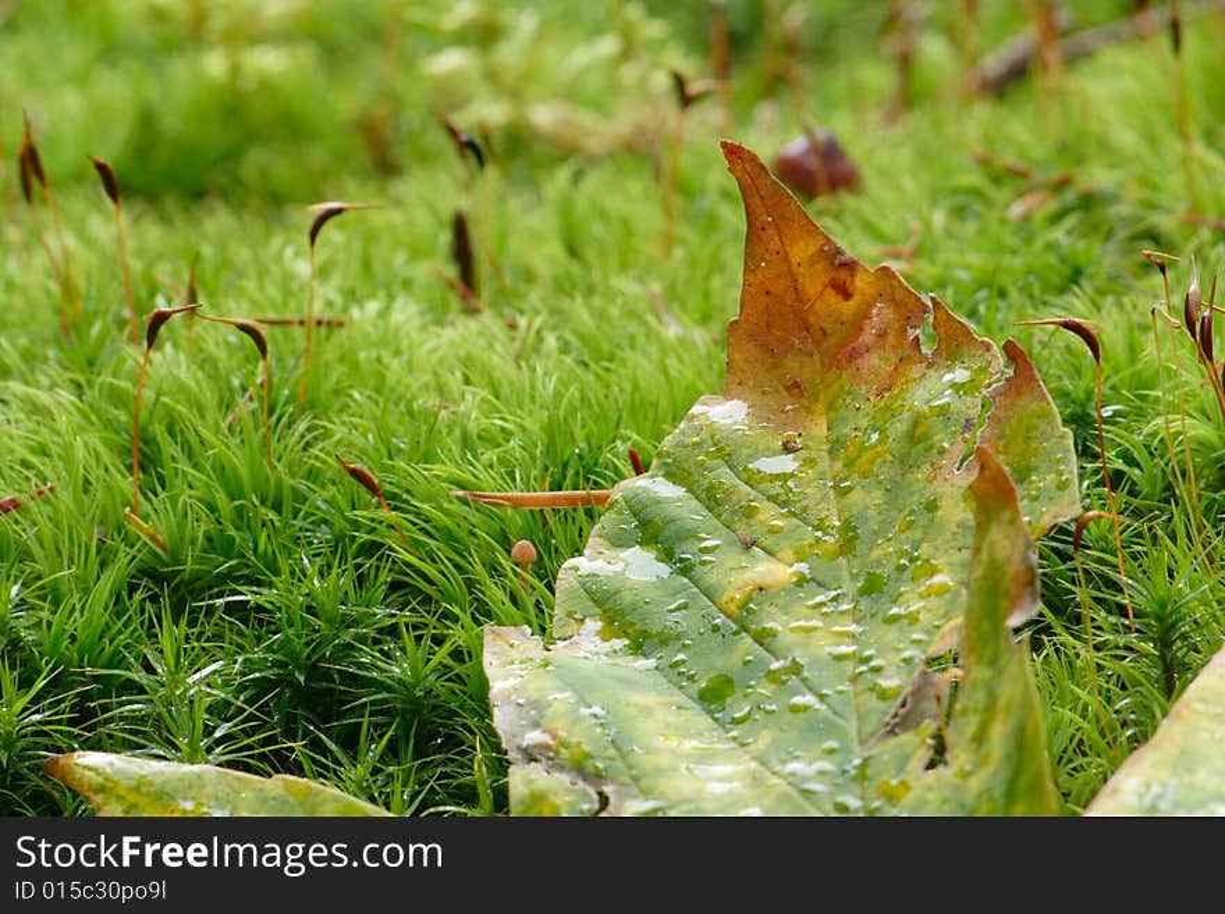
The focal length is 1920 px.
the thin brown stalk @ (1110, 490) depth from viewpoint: 18.1 cm.
